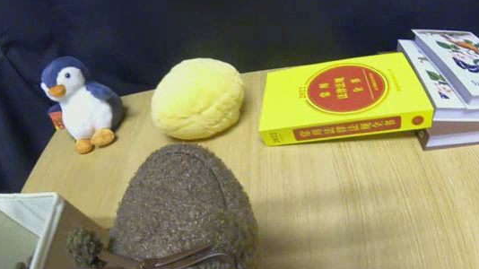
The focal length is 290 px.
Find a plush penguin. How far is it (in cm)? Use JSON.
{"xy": [82, 105], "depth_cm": 51.9}
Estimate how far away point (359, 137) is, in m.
0.441
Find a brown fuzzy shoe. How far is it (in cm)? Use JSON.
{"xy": [176, 238], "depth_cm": 12.5}
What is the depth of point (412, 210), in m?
0.339
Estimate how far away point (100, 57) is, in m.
0.737
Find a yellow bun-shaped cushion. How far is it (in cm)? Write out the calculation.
Pixel: (197, 98)
Edge pixels: (151, 99), (244, 99)
Span in pixels = 244 − 151 = 93 px
True span ≈ 15.6 cm
Depth = focal length × true span ÷ span in pixels = 290 × 15.6 ÷ 93 = 48.6 cm
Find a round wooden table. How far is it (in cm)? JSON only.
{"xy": [427, 238], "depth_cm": 30.7}
